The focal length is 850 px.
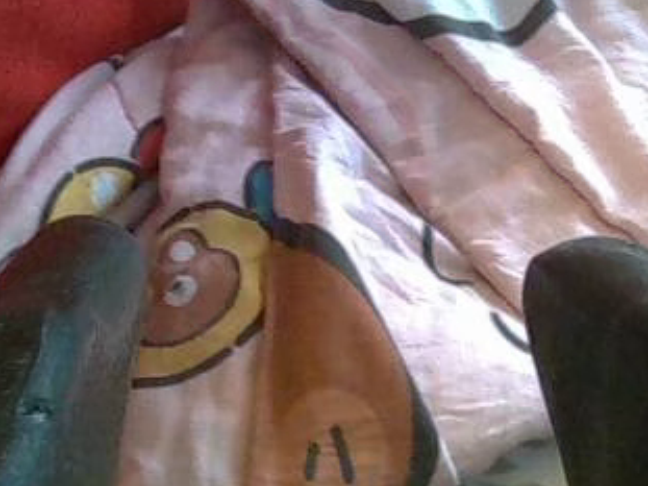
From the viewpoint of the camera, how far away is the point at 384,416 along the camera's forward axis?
28.0 centimetres

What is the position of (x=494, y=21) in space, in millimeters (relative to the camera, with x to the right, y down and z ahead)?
(77, -100, 384)

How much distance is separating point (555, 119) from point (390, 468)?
6.57 inches

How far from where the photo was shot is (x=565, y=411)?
97mm

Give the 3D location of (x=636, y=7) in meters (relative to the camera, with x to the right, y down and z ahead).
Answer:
(0.155, -0.117, 0.422)

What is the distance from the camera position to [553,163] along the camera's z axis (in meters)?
0.348

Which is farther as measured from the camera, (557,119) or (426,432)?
(557,119)

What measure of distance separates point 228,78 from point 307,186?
84 millimetres

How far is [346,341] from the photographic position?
11.34 inches

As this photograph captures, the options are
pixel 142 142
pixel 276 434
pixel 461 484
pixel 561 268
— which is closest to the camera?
pixel 561 268

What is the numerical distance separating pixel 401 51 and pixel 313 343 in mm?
150

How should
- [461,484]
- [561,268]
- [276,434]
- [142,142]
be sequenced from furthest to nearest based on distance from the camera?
[142,142], [461,484], [276,434], [561,268]

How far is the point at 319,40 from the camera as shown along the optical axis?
375mm

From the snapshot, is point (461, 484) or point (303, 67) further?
point (303, 67)

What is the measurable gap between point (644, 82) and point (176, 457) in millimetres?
271

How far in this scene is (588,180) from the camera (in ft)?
1.124

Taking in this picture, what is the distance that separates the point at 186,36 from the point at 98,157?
0.280 feet

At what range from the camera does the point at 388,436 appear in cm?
27.9

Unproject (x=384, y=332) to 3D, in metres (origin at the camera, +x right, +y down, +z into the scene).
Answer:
(0.020, 0.031, 0.288)

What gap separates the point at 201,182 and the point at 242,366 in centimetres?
8.6

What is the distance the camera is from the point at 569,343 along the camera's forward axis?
95mm

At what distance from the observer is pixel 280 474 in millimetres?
275
